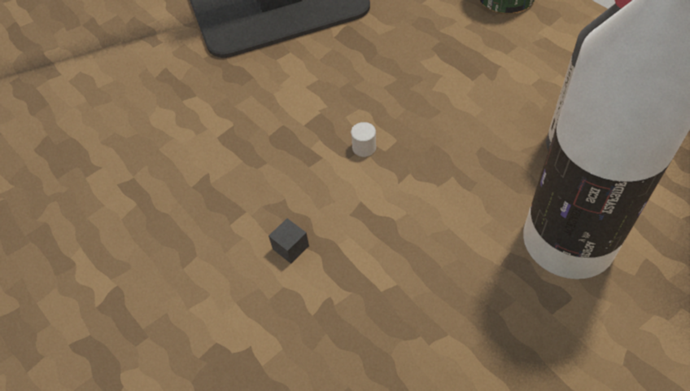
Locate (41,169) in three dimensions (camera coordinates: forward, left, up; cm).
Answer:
(71.2, 34.0, 3.0)

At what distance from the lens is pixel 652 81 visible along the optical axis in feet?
1.306

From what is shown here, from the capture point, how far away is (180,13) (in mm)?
852

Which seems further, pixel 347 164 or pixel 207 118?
pixel 207 118

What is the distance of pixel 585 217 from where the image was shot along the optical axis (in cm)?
51.4

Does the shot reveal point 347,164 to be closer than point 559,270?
No

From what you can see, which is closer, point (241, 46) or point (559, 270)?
point (559, 270)

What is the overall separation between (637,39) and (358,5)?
0.483 m

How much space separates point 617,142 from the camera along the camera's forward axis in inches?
17.24

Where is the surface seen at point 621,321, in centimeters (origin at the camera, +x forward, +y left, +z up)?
(56.8, -24.7, -11.2)

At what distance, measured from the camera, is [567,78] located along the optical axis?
23.74 inches

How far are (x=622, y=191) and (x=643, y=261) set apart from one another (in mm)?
157

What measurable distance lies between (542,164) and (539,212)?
0.126 metres

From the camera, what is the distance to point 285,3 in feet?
2.718

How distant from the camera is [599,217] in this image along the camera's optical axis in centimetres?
50.9

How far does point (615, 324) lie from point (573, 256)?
73mm

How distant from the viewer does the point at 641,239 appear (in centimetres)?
61.4
